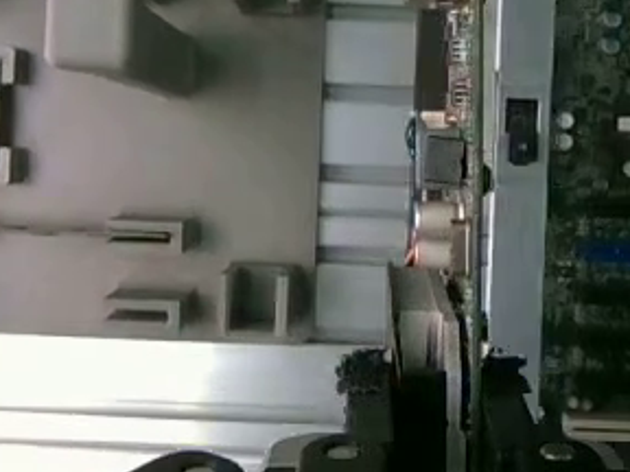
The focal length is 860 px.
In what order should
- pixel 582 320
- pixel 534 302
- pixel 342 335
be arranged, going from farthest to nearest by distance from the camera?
pixel 342 335 → pixel 582 320 → pixel 534 302

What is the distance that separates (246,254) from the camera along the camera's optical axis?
0.42m

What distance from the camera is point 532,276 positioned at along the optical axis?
0.25 m

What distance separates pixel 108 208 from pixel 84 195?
0.01 meters

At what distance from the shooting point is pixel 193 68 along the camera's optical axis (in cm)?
41.1

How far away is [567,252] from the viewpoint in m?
0.40

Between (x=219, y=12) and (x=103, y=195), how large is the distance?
0.10 meters

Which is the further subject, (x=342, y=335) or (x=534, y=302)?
(x=342, y=335)

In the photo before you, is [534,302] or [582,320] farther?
[582,320]

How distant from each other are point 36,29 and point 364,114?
16.2cm

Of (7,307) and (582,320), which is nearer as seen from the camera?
(582,320)

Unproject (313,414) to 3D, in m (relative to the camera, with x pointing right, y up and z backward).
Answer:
(0.000, -0.085, -0.428)

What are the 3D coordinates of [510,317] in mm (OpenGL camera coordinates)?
(58, -24, -253)

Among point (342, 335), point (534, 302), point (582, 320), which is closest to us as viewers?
point (534, 302)

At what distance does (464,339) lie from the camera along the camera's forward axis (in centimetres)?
14.8

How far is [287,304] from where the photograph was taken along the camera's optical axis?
1.261 ft

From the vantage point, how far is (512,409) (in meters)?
0.13

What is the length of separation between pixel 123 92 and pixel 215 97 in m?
0.04

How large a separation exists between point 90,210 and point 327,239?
113mm

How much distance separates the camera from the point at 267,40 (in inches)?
16.14

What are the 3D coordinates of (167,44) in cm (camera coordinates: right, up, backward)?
(-5.9, 7.7, -34.5)

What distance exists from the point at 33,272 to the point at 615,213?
0.906 ft

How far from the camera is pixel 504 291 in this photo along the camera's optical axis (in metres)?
0.25
